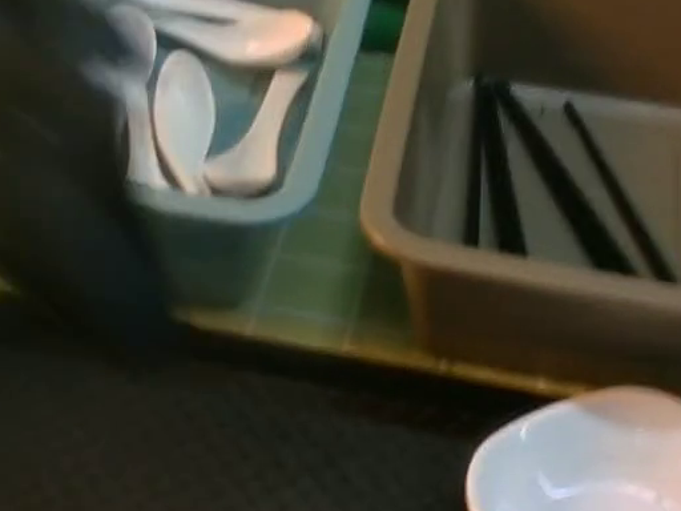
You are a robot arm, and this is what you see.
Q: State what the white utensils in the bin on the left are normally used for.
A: eating or serving soup
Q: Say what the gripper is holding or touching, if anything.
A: unclear; no held object is plainly visible
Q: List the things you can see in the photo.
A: white spoons, black sticks, two bins, white dish
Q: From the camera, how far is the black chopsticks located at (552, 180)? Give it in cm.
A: 71.3 cm
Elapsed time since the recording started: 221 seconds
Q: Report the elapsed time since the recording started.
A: 221 seconds
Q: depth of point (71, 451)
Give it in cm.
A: 54.2 cm
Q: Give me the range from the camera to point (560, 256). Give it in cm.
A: 65.9 cm
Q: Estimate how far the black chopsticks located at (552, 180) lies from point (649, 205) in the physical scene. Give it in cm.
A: 5.8 cm
